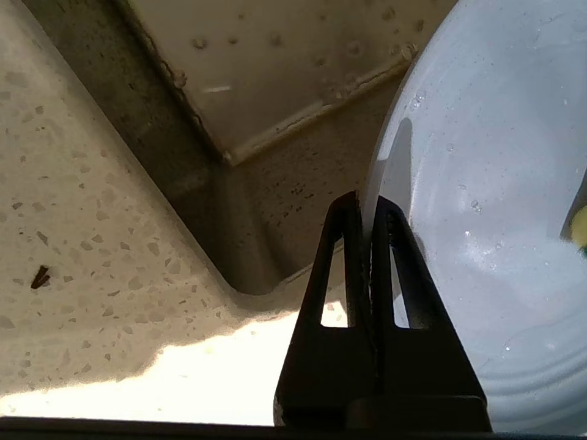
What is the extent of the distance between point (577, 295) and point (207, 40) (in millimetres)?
293

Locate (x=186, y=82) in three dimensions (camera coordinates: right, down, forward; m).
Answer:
(-0.081, -0.105, 0.310)

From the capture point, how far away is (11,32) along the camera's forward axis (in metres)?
0.111

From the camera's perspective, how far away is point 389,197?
0.130 m

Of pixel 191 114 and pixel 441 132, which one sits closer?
pixel 441 132

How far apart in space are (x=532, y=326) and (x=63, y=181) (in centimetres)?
19.2

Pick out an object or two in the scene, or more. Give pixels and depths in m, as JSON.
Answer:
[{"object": "plate", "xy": [510, 183], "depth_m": 0.148}]

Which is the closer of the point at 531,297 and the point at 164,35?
the point at 531,297

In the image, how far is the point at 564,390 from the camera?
173mm

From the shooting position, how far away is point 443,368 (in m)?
0.073

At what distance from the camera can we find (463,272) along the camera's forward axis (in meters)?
0.156

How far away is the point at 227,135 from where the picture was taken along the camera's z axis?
32.7cm

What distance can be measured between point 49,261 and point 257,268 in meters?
0.072

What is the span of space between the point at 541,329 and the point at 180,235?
161 mm

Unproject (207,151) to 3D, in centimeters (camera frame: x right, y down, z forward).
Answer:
(-6.8, -5.5, 32.5)

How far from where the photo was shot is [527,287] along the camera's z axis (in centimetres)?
16.6

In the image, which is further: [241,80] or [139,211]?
[241,80]

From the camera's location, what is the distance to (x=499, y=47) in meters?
0.125
